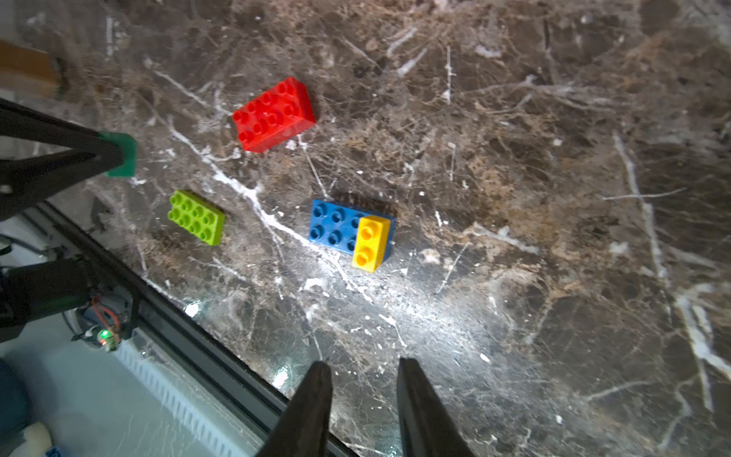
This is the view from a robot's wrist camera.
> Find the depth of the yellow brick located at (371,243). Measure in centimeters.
16.6 cm.
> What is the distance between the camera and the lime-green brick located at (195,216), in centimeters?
26.0 cm.
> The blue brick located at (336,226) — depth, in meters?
0.195 m.
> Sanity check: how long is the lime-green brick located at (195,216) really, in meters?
0.069 m.
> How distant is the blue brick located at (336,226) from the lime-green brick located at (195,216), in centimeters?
16.4 cm.
